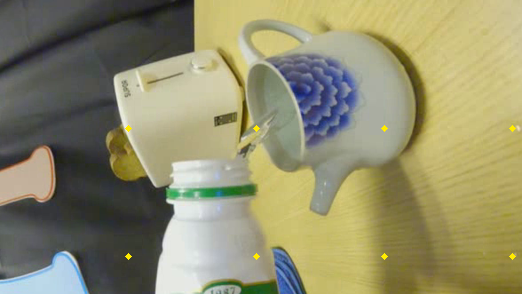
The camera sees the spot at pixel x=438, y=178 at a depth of 125 millimeters.
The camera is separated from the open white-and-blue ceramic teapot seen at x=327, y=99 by 111 millimeters.
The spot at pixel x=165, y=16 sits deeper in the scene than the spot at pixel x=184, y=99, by 184 millimeters.
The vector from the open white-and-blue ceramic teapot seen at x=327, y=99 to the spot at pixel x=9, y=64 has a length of 799 millimeters.
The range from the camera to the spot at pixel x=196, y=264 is 101 millimeters.
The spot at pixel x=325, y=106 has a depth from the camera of 111 millimeters.
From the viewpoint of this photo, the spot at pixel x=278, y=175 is 374 millimeters away.
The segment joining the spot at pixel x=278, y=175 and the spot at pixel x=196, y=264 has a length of 278 millimeters.
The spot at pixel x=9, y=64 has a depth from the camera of 493 millimeters.
